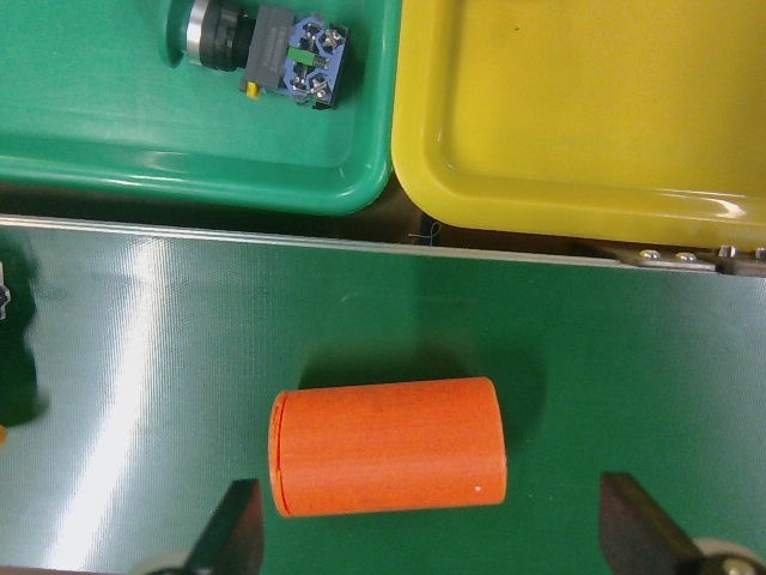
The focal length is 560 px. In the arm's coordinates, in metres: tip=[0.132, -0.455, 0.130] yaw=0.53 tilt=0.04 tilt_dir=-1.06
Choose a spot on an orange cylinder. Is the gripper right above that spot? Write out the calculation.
Orange cylinder: pixel (387, 445)
Where the gripper would land: (420, 446)
Offset right in the picture ≈ -0.012 m
Offset up in the picture ≈ 0.000 m
Picture right, in the arm's axes = (cos(yaw), sin(yaw)) = (cos(0.53), sin(0.53)) = (0.863, 0.506)
Picture up, in the arm's axes = (-sin(yaw), cos(yaw)) = (-0.506, 0.863)
Move = offset right * picture right + offset up * picture up = -0.012 * (0.863, 0.506) + 0.000 * (-0.506, 0.863) = (-0.010, -0.006) m
New position = tip + move = (0.132, -0.455) + (-0.010, -0.006) = (0.122, -0.461) m
Length of the move = sqrt((-0.010)^2 + (-0.006)^2) = 0.012 m
Lined up (within 0.02 m)? 0.012 < 0.02, so yes
